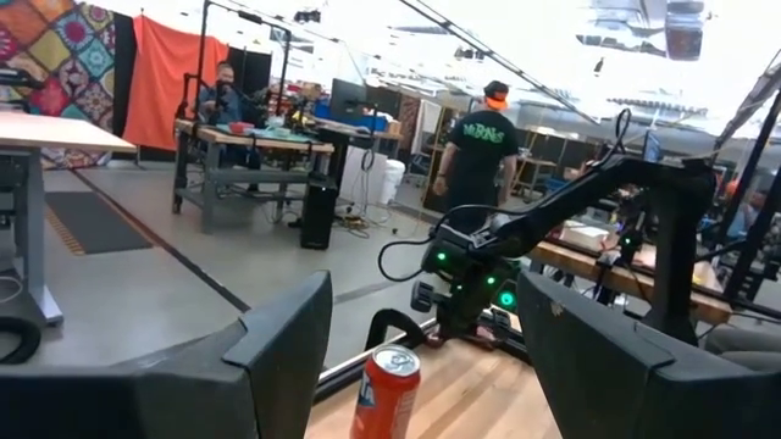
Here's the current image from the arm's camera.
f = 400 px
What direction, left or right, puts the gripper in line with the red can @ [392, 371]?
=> Confirmed: left.
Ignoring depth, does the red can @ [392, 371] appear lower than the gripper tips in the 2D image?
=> Yes.
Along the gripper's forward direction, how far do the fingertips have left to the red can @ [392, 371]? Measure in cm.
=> The red can @ [392, 371]: 25.6 centimetres.
